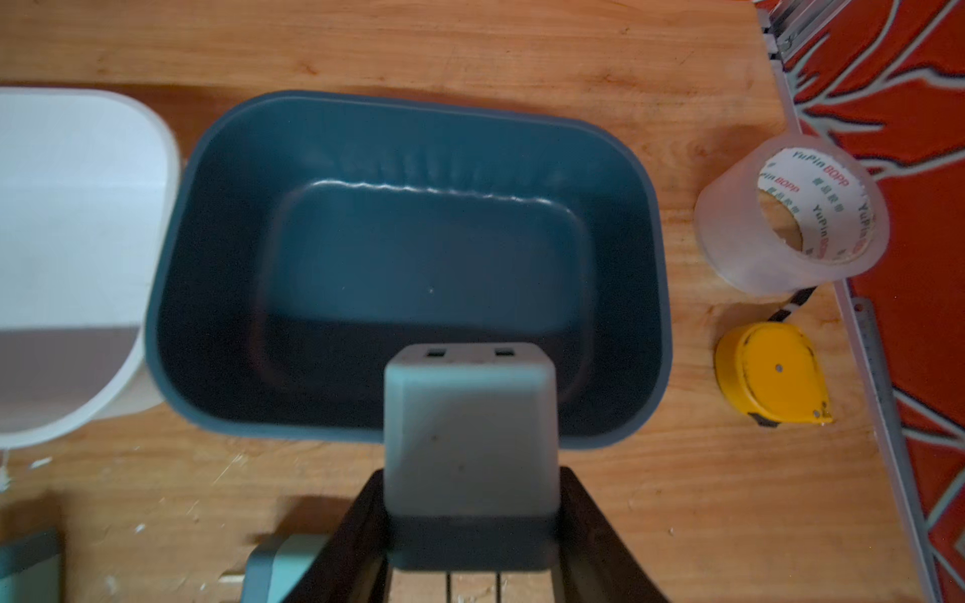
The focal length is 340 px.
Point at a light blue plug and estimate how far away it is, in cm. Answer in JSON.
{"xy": [471, 417], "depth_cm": 7.7}
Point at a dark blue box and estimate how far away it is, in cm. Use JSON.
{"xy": [172, 251], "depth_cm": 15.8}
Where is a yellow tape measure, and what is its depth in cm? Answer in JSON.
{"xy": [770, 373], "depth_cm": 21.3}
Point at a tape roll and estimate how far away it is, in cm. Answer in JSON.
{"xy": [789, 219], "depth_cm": 26.6}
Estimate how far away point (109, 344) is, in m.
0.207
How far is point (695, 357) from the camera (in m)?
0.234
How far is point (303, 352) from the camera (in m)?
0.212
